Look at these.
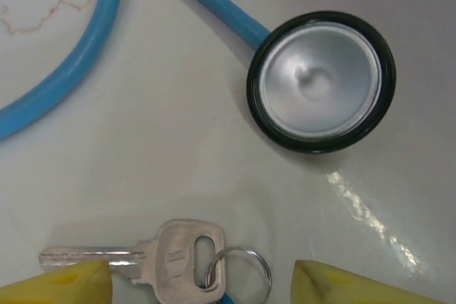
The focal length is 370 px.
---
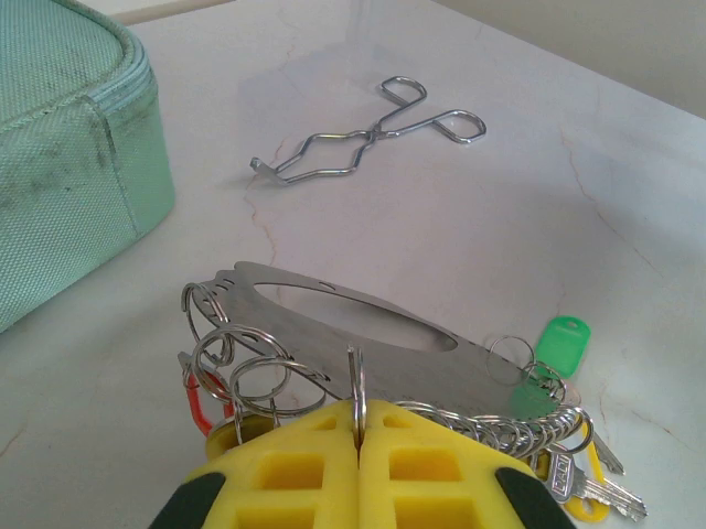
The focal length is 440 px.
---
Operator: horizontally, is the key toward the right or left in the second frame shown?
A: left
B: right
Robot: B
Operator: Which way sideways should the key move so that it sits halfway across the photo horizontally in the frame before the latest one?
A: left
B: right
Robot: B
